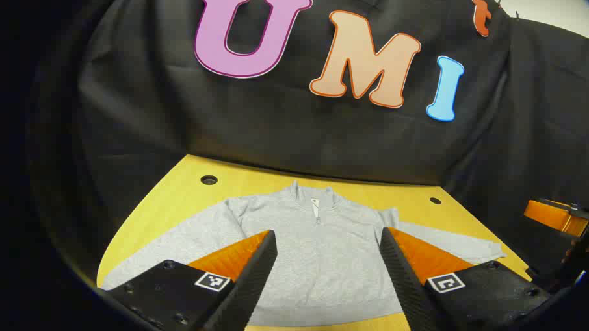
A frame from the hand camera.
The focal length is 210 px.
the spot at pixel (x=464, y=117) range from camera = 61.9 cm
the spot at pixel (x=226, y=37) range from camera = 45.5 cm
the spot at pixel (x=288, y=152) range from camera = 68.9 cm
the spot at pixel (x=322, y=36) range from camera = 46.7 cm
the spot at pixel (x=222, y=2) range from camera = 38.6 cm
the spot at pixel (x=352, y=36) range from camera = 46.7 cm
